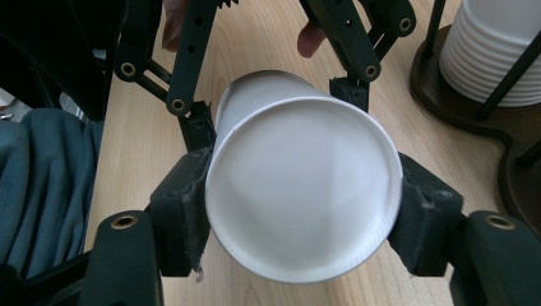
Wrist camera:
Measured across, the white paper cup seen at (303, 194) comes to 5.4 cm.
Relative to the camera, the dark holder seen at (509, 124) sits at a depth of 17.5 cm.
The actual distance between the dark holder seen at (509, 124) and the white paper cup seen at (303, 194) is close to 17.5 cm.
